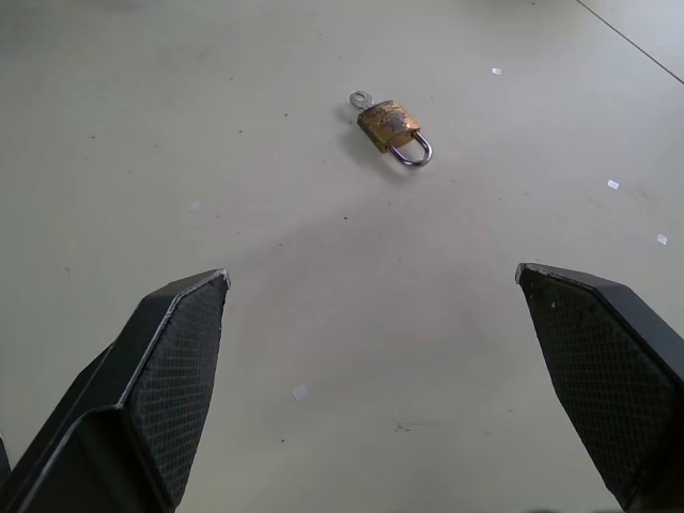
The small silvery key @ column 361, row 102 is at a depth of 224 mm.
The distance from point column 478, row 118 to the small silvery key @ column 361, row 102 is 62 mm.
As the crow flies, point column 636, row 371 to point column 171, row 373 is 72 mm.
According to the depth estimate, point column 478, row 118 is 221 mm from the camera.
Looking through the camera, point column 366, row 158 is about 208 mm away.
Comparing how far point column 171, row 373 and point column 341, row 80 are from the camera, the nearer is point column 171, row 373.
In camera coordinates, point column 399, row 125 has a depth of 209 mm.
